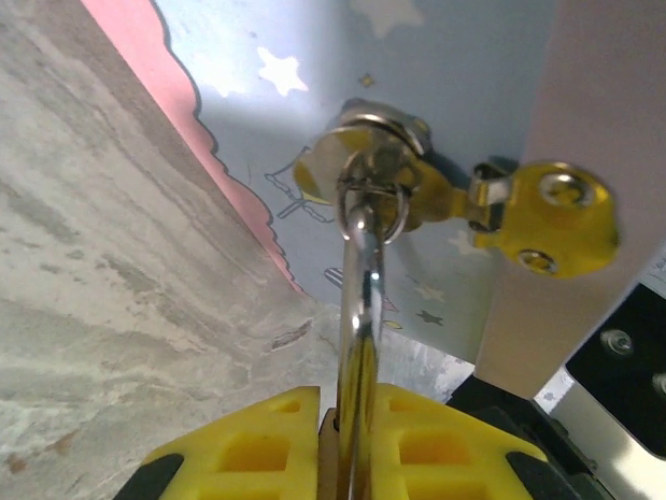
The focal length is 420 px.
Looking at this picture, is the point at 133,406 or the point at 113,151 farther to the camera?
the point at 133,406

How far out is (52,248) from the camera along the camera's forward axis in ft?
0.218

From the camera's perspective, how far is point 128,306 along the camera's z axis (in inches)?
3.33

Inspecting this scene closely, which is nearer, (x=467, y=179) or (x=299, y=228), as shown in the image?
(x=467, y=179)

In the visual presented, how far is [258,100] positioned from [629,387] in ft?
0.408

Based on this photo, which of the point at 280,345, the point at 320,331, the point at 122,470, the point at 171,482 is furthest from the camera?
the point at 320,331

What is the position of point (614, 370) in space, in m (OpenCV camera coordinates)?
(0.081, 0.034, 0.121)

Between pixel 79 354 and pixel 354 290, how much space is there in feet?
0.176

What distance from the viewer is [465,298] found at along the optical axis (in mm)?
89

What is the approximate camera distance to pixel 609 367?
0.122m

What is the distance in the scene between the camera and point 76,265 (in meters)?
0.071

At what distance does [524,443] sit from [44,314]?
0.264ft

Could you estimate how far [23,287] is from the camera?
6.4cm

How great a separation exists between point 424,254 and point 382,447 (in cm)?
3.4

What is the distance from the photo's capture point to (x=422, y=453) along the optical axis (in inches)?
2.72

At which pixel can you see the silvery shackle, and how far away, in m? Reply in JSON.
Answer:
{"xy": [358, 304], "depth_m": 0.066}

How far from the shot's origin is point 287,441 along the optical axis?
2.63 inches

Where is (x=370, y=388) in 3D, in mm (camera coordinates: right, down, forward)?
(6, 22, 68)
